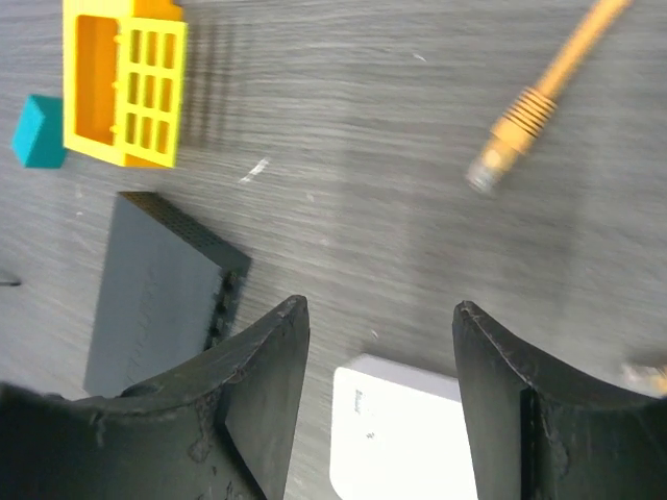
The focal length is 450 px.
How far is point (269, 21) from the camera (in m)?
0.236
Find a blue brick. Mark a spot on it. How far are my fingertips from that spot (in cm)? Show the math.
Where the fingertips would meet: pixel (379, 310), depth ≈ 14.9 cm
Blue brick: pixel (39, 150), depth ≈ 32.6 cm
Forward = object depth - fingertip depth = 32.6 - 14.9 = 17.7 cm
Right of the fingertips ≈ -25.3 cm
Down from the fingertips ≈ -9.5 cm
Distance = √(forward² + right² + down²) = √(17.7² + (-25.3)² + (-9.5)²) = 32.3 cm
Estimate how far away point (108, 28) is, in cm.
27.8
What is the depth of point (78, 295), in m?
0.363
